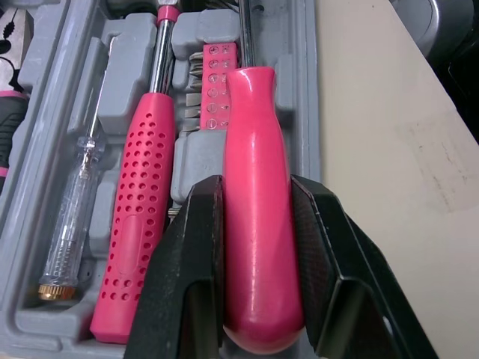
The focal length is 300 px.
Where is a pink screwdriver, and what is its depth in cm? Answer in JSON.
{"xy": [145, 175], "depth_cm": 11.1}
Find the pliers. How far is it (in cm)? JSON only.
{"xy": [16, 22], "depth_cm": 15.2}
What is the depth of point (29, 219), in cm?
10.4
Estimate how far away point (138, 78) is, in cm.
12.7
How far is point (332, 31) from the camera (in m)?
0.157
